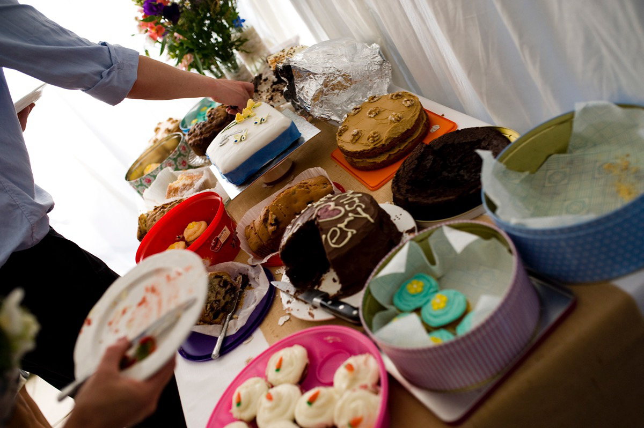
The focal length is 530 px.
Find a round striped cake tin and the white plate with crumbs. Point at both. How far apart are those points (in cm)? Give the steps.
Round striped cake tin: pixel (474, 343), depth ≈ 58.8 cm
White plate with crumbs: pixel (144, 310), depth ≈ 63.4 cm
Difference in the image plane ≈ 38.3 cm
Depth difference = 63.4 - 58.8 = 4.6 cm
Distance = √(difference in the image plane² + depth difference²) = √(38.3² + 4.6²) = 38.6 cm
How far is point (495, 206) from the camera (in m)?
0.70
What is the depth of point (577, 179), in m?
0.72
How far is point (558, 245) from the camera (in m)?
0.62
